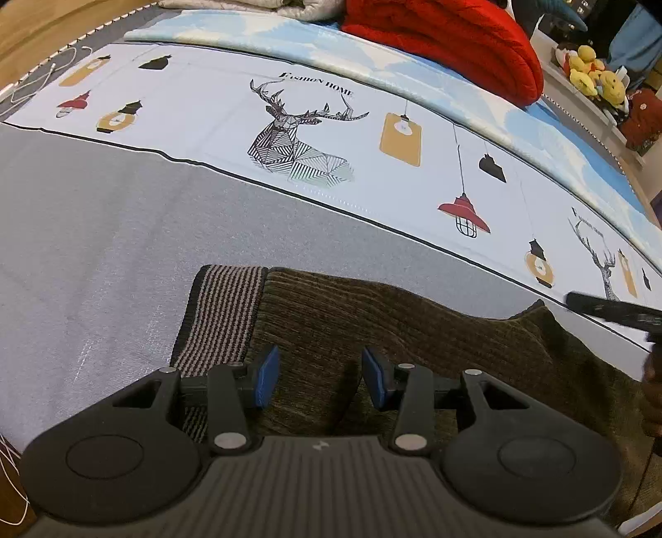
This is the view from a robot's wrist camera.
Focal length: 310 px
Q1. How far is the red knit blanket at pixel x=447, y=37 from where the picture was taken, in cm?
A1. That's 53.4 cm.

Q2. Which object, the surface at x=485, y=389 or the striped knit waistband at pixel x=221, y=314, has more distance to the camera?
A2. The striped knit waistband at pixel x=221, y=314 is further.

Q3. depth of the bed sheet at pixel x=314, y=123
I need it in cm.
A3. Around 37.0 cm.

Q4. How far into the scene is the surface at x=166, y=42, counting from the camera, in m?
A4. It's 0.444 m away.

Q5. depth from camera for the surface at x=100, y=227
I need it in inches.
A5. Looks like 9.3 in.

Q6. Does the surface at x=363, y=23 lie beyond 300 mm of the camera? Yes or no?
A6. yes

